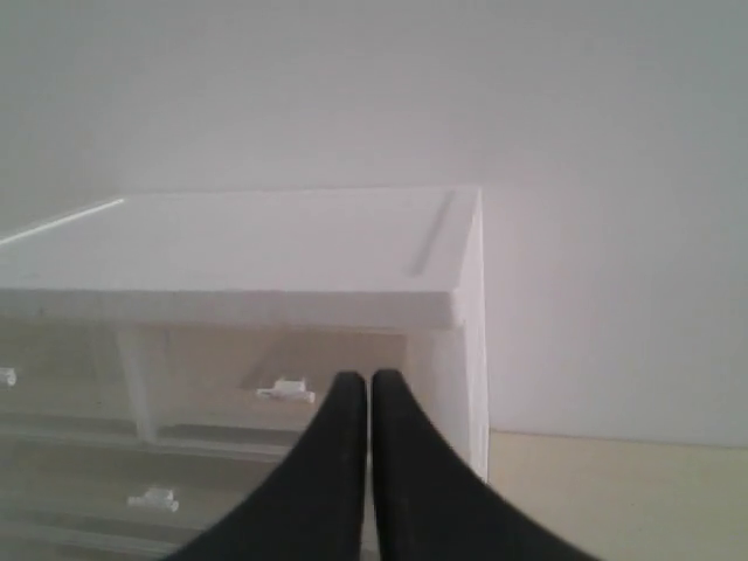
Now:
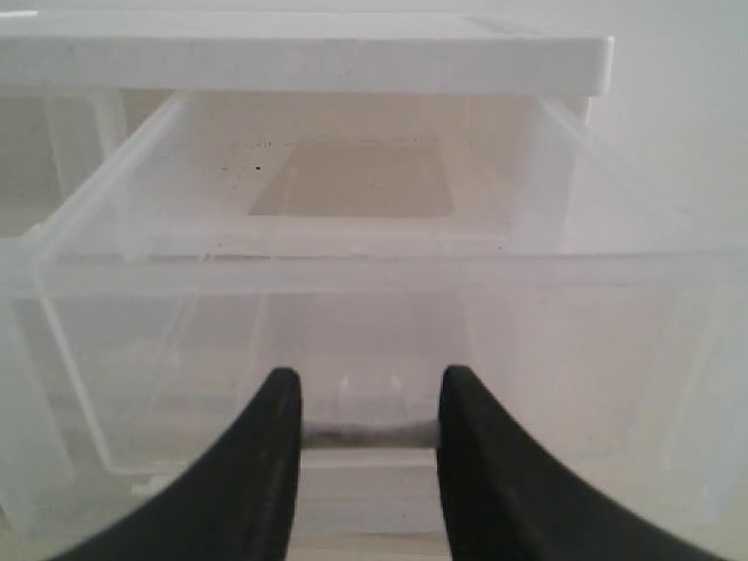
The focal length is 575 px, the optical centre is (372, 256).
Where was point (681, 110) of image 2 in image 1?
[662, 260]
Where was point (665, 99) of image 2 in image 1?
[644, 251]
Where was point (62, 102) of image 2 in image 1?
[97, 328]
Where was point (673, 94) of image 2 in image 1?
[651, 246]
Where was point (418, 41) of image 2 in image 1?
[319, 293]
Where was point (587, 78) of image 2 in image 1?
[441, 318]
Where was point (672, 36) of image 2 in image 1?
[641, 198]
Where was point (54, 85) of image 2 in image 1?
[92, 319]
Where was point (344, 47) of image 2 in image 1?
[269, 297]
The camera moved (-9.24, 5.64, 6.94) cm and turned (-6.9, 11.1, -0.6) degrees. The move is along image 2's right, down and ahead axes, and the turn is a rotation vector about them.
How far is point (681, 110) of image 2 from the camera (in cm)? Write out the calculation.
Match in image 1: (662, 260)
Lens distortion: small
Corrected for the turn = (662, 260) rotated by (6.9, -11.1, 0.6) degrees = (535, 195)
Disparity in x = 535 − 681 = -146 px
Pixels from centre = 535 − 372 = 163 px
Depth = (focal length × move right − pixels from centre × move ahead) ÷ disparity = (575 × (-9.24) − 163 × 6.94) ÷ (-146) = (-5313 − 1131.22) ÷ (-146) = -6444.22 ÷ (-146) = 44.1 cm
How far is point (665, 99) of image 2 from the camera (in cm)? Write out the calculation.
Match in image 1: (644, 251)
Lens distortion: small
Corrected for the turn = (644, 251) rotated by (6.9, -11.1, 0.6) degrees = (519, 186)
Disparity in x = 519 − 665 = -146 px
Pixels from centre = 519 − 372 = 147 px
Depth = (focal length × move right − pixels from centre × move ahead) ÷ disparity = (575 × (-9.24) − 147 × 6.94) ÷ (-146) = (-5313 − 1020.18) ÷ (-146) = -6333.18 ÷ (-146) = 43.4 cm
